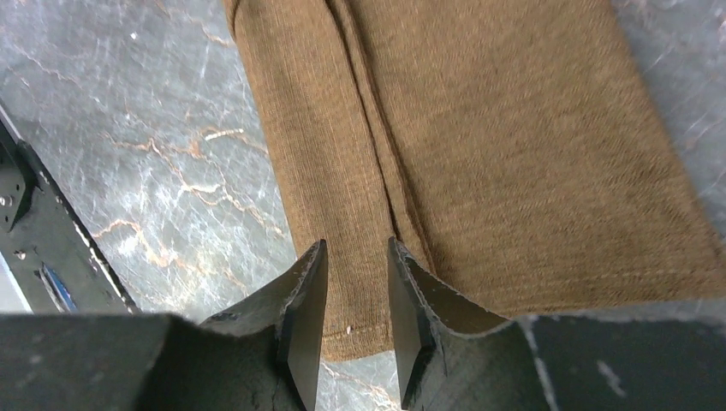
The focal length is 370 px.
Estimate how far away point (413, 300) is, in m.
0.087
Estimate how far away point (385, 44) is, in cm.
18.1
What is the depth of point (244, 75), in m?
0.223
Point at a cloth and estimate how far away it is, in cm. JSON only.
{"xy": [467, 137], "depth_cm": 16.6}
